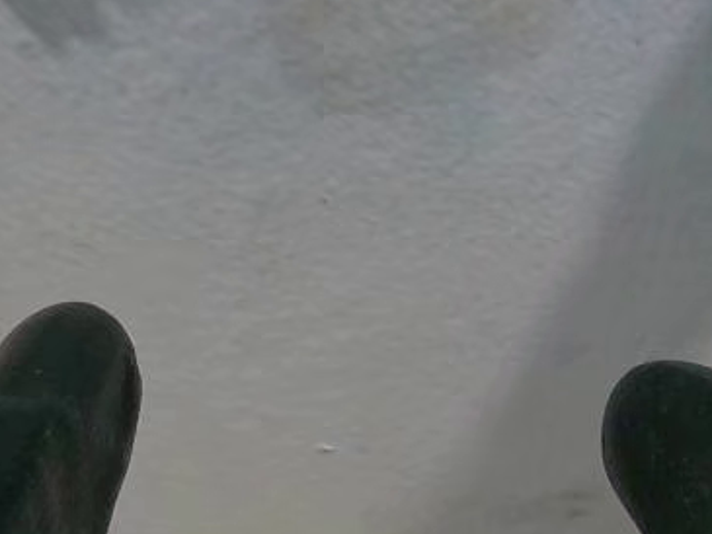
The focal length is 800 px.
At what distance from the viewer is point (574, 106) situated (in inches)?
7.31

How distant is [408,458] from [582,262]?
8.0cm

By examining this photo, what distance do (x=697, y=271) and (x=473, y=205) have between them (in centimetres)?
6.4

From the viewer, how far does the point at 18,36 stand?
171 mm

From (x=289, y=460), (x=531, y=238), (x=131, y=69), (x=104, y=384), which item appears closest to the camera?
(x=104, y=384)

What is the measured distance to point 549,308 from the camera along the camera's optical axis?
214 mm

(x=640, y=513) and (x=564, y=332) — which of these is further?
(x=564, y=332)

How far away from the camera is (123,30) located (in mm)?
172

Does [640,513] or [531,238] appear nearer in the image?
[640,513]

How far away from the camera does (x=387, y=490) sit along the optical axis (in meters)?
0.245

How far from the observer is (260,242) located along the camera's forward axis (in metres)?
0.200

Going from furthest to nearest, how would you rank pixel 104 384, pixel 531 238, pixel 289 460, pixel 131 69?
pixel 289 460 > pixel 531 238 > pixel 131 69 > pixel 104 384

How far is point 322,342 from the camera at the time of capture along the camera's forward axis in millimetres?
216

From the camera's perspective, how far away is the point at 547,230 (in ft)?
0.663

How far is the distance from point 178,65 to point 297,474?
0.128 metres

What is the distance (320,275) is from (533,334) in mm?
61

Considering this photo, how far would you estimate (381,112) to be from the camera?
18.4cm

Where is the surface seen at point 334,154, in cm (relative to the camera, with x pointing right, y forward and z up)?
(-0.5, 18.9, 2.6)

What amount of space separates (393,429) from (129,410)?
144 mm

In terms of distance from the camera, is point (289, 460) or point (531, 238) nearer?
point (531, 238)

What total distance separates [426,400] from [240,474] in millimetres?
62

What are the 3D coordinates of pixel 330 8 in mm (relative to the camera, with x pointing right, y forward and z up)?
(-5, 172, 54)

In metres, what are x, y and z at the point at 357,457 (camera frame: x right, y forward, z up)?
(0.001, 0.238, -0.058)
